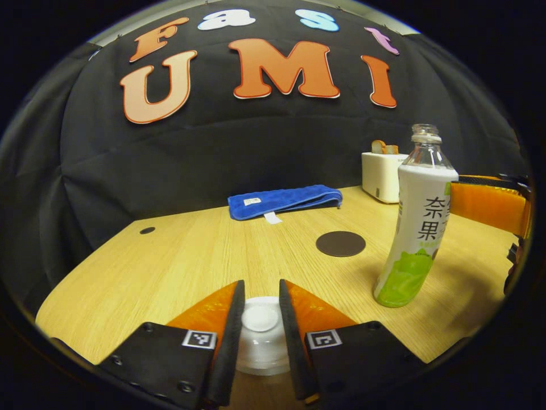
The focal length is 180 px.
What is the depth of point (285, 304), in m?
0.102
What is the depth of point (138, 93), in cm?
40.6
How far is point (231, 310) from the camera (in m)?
0.095
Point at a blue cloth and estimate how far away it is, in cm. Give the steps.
Location: (282, 200)
Opposite edges: (229, 208), (341, 193)
Size in pixels = sqrt((341 - 229)^2 + (208 - 193)^2) = 113 px
Physical size: about 36.2 cm
Distance = focal length * physical size / size in pixels = 180 * 36.2 / 113 = 57.7 cm
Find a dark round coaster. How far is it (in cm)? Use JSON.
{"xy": [340, 242], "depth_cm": 32.9}
